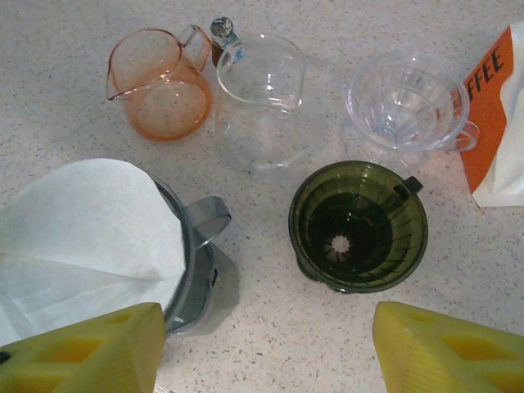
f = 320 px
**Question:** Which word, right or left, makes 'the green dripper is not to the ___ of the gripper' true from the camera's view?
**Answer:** Left

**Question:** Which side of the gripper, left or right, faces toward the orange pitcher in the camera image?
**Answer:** Left

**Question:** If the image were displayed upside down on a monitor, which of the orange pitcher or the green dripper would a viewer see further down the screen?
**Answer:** The orange pitcher

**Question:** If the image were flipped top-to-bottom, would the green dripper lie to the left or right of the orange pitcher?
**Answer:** Right

